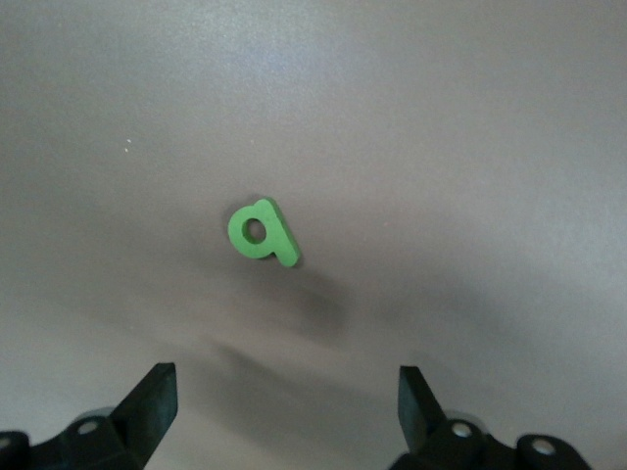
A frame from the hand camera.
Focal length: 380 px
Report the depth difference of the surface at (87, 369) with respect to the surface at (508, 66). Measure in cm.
4.0
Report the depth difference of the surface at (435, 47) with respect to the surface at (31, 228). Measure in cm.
-2.5
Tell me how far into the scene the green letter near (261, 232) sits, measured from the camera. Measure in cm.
17.3
